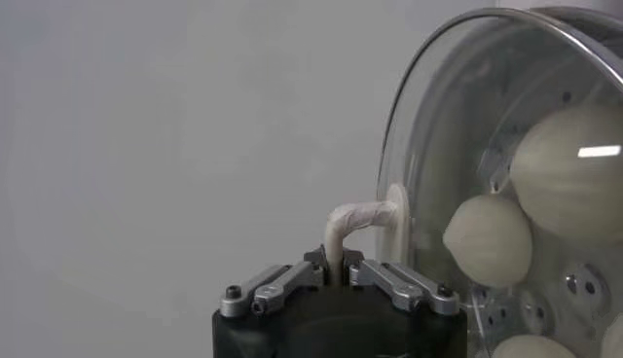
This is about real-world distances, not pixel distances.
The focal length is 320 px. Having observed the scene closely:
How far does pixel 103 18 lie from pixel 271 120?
0.261 metres

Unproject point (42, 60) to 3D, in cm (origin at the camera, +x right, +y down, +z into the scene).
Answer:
(-36.2, -16.0, 42.4)

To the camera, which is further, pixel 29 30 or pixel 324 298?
pixel 29 30

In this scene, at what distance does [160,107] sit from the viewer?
0.444m

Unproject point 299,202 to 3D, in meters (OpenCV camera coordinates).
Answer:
(-0.021, 0.033, 0.479)

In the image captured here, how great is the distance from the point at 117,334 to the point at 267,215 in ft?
0.916

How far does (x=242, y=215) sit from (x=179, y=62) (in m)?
0.232

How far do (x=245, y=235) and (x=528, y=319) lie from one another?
1.161 feet

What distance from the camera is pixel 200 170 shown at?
46.0cm

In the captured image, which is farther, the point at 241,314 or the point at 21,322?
the point at 21,322

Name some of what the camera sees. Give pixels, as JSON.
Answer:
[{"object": "glass lid", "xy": [448, 117]}]

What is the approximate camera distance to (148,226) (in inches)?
17.93

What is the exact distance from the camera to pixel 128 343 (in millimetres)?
469

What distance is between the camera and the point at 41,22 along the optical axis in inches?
16.56

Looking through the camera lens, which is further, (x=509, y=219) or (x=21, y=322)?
(x=21, y=322)

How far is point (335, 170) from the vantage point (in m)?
0.481

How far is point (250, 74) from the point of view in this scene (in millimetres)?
457

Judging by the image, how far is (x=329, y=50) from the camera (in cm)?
46.6
